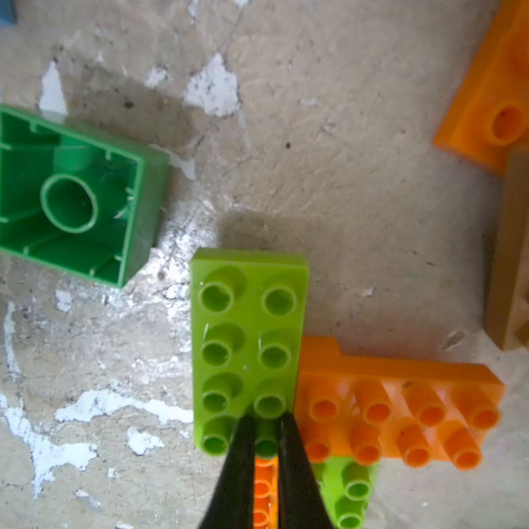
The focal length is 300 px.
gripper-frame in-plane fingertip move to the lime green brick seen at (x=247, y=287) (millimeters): left by 4 / up by 47
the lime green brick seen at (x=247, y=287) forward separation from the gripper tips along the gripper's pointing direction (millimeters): 6
